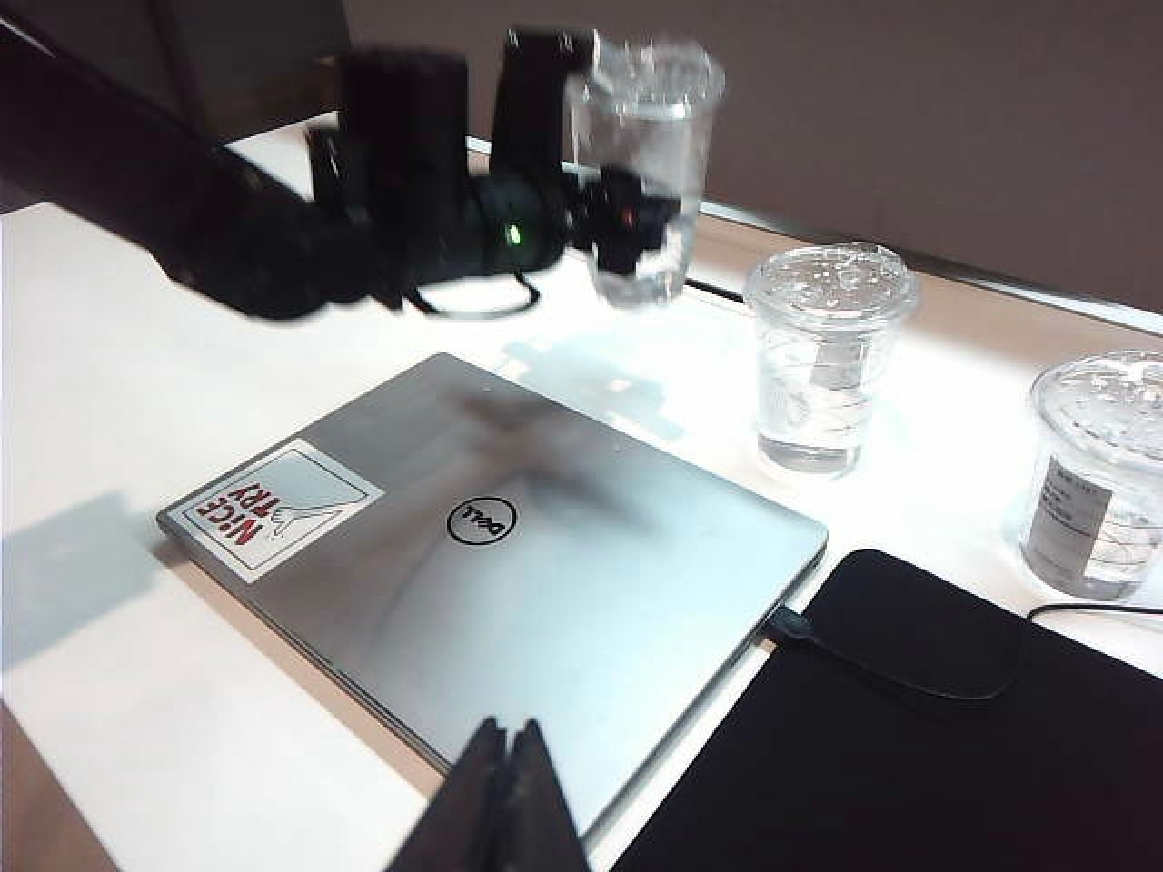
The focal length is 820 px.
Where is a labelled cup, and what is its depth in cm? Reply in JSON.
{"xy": [829, 304], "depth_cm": 45.4}
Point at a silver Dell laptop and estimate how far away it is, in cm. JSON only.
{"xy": [469, 549], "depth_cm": 45.5}
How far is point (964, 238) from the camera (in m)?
0.700
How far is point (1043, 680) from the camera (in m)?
0.393
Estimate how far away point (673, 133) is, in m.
0.459
